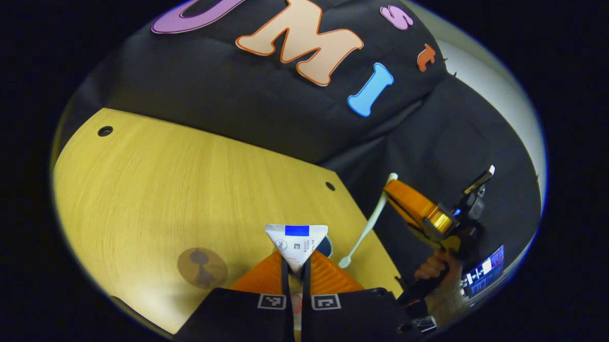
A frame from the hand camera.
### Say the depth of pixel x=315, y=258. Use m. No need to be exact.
It's 0.11 meters away.

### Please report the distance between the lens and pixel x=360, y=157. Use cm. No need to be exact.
Somewhere near 81 centimeters.

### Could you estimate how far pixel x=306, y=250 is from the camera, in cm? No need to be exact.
The depth is 11 centimeters.

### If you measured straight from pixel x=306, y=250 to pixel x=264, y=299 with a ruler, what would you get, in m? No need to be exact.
Looks like 0.06 meters.

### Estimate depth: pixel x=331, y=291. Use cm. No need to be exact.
That's 7 centimeters.

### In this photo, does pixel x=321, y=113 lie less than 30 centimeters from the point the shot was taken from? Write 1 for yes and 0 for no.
0

